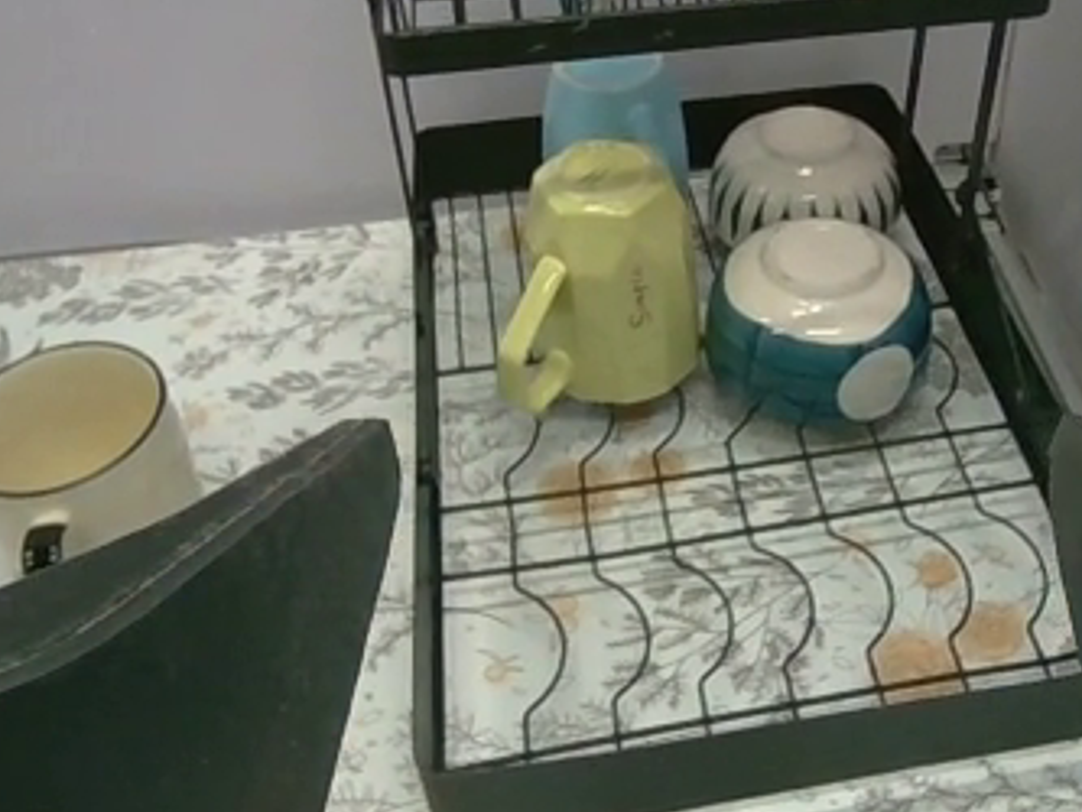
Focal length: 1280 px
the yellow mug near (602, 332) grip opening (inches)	3.1
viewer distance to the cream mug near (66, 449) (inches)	22.2
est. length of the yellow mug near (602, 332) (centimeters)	12.6
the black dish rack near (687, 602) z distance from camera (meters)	0.567
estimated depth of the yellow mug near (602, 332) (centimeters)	60.1
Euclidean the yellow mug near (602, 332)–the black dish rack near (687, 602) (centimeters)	13.0
